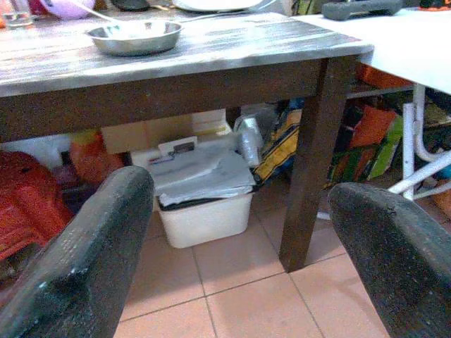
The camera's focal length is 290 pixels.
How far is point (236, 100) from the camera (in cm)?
47.4
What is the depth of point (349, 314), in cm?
83.1
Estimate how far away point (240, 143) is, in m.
1.085
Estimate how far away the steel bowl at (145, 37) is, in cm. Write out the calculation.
True size ~ 13.2 cm
Opposite edges: (93, 40), (178, 36)
Apparent size = sqrt((178 - 93)**2 + (40 - 36)**2) = 85 px
Distance = focal length * true size / apparent size = 290 * 13.2 / 85 = 45.0 cm
